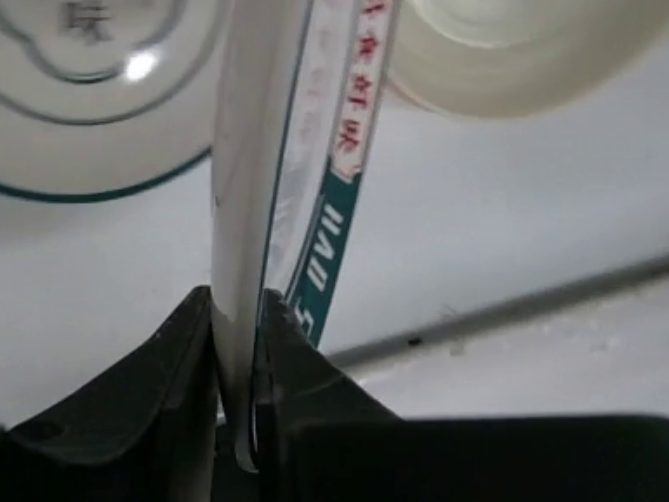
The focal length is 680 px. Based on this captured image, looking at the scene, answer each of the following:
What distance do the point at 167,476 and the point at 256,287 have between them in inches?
2.33

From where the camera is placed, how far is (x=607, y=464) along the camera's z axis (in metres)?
0.04

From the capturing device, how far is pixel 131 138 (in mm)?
306

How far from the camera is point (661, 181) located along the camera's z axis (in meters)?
0.51

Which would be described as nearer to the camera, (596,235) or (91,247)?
(91,247)

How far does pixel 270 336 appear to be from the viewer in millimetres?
110

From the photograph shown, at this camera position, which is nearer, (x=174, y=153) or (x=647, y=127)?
(x=174, y=153)

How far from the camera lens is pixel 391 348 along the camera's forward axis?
480mm

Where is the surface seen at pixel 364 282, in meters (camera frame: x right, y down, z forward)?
(0.017, 0.019, 0.431)

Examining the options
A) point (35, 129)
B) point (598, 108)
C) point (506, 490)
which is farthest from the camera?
point (598, 108)

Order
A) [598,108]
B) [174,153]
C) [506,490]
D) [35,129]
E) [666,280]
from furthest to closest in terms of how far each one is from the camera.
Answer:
[666,280] → [598,108] → [174,153] → [35,129] → [506,490]

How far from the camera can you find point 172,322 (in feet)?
0.38

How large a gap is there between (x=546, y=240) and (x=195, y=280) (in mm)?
251

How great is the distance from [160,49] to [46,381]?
0.20m

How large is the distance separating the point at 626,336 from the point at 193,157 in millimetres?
432

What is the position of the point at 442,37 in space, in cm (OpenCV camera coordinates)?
(5.1, -10.2, 32.7)

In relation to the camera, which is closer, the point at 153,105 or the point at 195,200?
the point at 153,105

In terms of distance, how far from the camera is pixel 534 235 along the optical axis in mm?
478

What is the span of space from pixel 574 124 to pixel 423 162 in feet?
0.35

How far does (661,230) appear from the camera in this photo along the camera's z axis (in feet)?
1.77

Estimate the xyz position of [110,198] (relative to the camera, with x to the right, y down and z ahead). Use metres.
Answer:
(-0.109, -0.025, 0.319)

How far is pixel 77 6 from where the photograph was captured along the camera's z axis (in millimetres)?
263

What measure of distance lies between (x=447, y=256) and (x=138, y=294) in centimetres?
20.1
